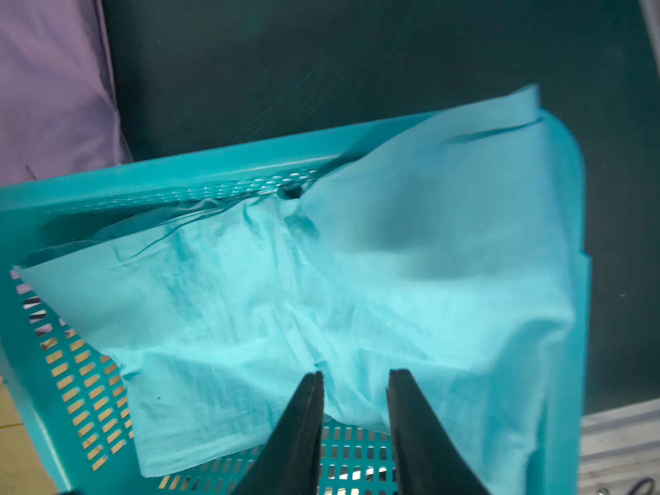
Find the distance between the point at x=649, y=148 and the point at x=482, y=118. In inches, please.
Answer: 7.5
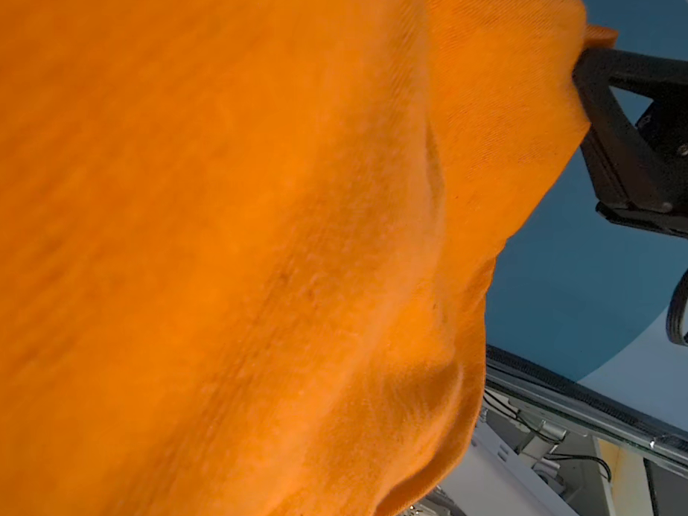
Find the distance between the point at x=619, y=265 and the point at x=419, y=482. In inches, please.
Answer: 20.7
